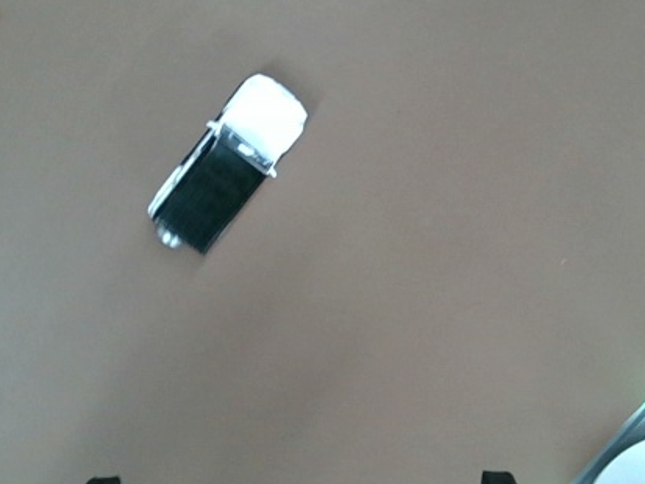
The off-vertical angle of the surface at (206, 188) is 83°.
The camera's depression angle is 70°.
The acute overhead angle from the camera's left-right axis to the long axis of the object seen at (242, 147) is 46°.
